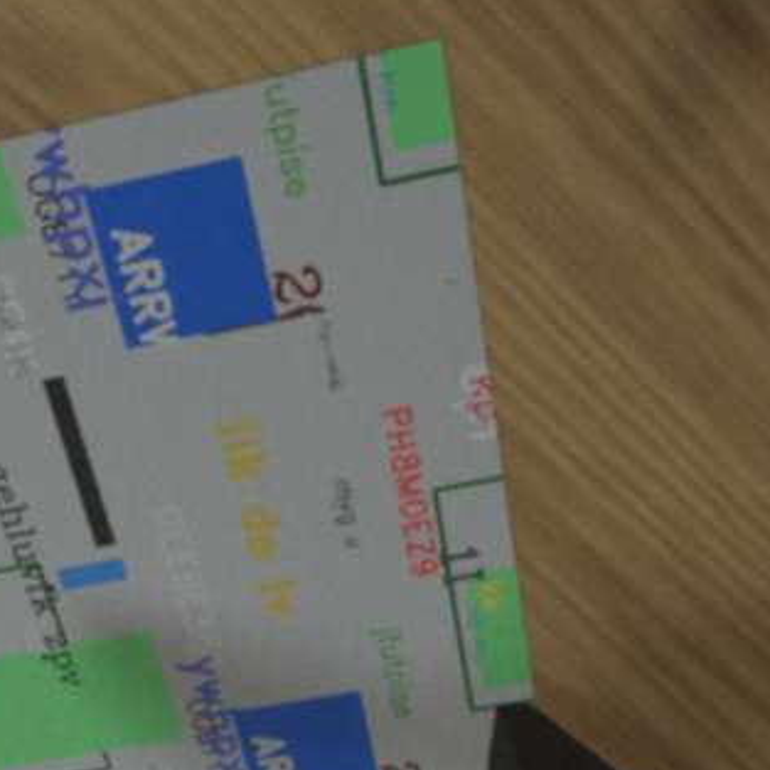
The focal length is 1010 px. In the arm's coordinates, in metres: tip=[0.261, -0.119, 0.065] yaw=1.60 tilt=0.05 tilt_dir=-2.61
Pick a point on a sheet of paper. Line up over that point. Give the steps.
Sheet of paper: at (84, 493)
Spot straight below the gripper: (177, 578)
Error right in the picture ≈ -0.014 m
Error up in the picture ≈ 0.014 m
Picture right, in the arm's axes = (cos(yaw), sin(yaw)) = (cos(1.60), sin(1.60)) = (-0.029, 1.000)
Picture up, in the arm's axes = (-sin(yaw), cos(yaw)) = (-1.000, -0.029)
Move = error right × picture right + error up × picture up = -0.014 × (-0.029, 1.000) + 0.014 × (-1.000, -0.029) = (-0.014, -0.014) m
New position = tip + move = (0.261, -0.119) + (-0.014, -0.014) = (0.247, -0.133) m
Distance to move = √((-0.014)² + (-0.014)²) = 0.01980 m
Lined up before the move (within 0.02 m)? 0.01980 < 0.02, so yes
